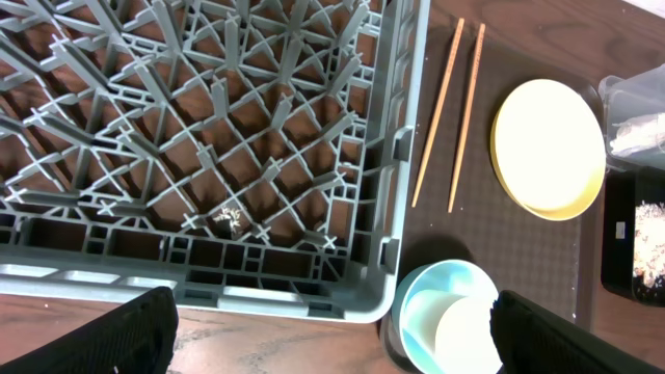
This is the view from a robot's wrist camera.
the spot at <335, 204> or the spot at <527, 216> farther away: The spot at <527, 216>.
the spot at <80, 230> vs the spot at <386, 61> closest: The spot at <80, 230>.
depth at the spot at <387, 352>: 37.0 centimeters.
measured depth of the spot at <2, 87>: 28.6 centimeters.
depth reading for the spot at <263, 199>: 34.2 centimeters.
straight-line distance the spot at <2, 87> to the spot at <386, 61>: 34.7 centimeters.
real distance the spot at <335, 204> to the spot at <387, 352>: 17.4 centimeters.
